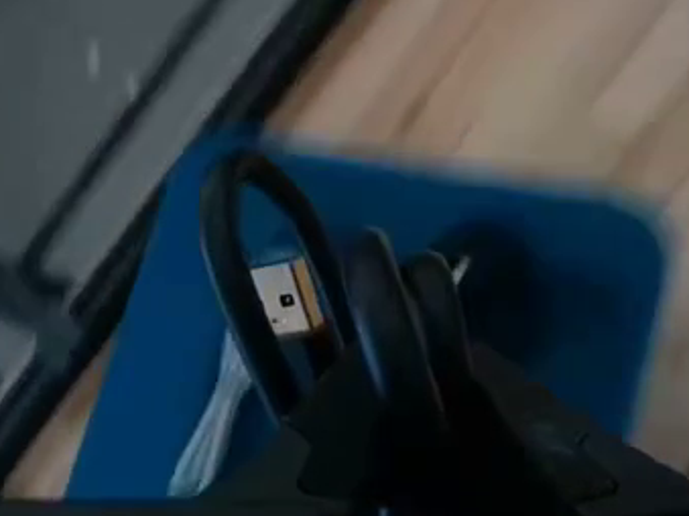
How far does the camera sit from pixel column 147, row 362?
[a] 20 centimeters
[b] 29 centimeters
[c] 14 centimeters
[d] 9 centimeters
b
How far away from the viewer does pixel column 572, row 476 sit?
[a] 6 centimeters
[b] 11 centimeters
[c] 3 centimeters
[d] 2 centimeters
a
What's the length of the vector from pixel column 480, row 206 to pixel column 181, row 169?
[a] 23 centimeters
[b] 42 centimeters
[c] 13 centimeters
c
Identify the one closer to the camera: pixel column 305, row 31 or pixel column 480, row 206.
[a] pixel column 480, row 206
[b] pixel column 305, row 31
a
From where the camera sits, does pixel column 181, row 169 lie nearer than pixel column 49, row 88?
[a] Yes
[b] No
a
Compute the depth of pixel column 53, row 19 in camera coordinates.
[a] 273 centimeters
[b] 170 centimeters
b
